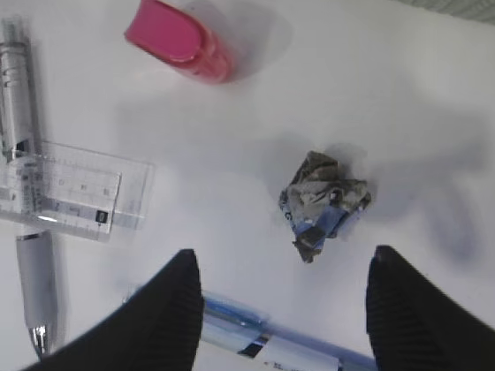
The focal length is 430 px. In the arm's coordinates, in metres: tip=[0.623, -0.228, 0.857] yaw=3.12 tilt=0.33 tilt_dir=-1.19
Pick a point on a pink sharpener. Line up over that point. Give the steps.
Pink sharpener: pixel (162, 30)
Going straight down, the gripper lands at: (294, 221)
Error right in the image ≈ -0.047 m
Error up in the image ≈ 0.070 m
Image right, in the arm's axes = (cos(yaw), sin(yaw)) = (cos(3.12), sin(3.12)) = (-1.000, 0.022)
Image up, in the arm's axes = (-sin(yaw), cos(yaw)) = (-0.022, -1.000)
Move = error right × image right + error up × image up = -0.047 × (-1.000, 0.022) + 0.070 × (-0.022, -1.000) = (0.045, -0.071) m
New position = tip + move = (0.623, -0.228) + (0.045, -0.071) = (0.668, -0.299) m
Length of the move = √(0.045² + (-0.071)²) = 0.084 m
Already lined up (within 0.02 m)? 0.084 ≥ 0.02, so no
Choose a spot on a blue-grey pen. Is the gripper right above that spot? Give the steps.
Blue-grey pen: pixel (34, 249)
Going straight down, the gripper lands at: (294, 221)
Error right in the image ≈ -0.114 m
Error up in the image ≈ -0.017 m
Image right, in the arm's axes = (cos(yaw), sin(yaw)) = (cos(3.12), sin(3.12)) = (-1.000, 0.022)
Image up, in the arm's axes = (-sin(yaw), cos(yaw)) = (-0.022, -1.000)
Move = error right × image right + error up × image up = -0.114 × (-1.000, 0.022) + (-0.017) × (-0.022, -1.000) = (0.114, 0.014) m
New position = tip + move = (0.623, -0.228) + (0.114, 0.014) = (0.737, -0.214) m
Length of the move = √(0.114² + 0.014²) = 0.115 m
Lined up (within 0.02 m)? 0.115 ≥ 0.02, so no
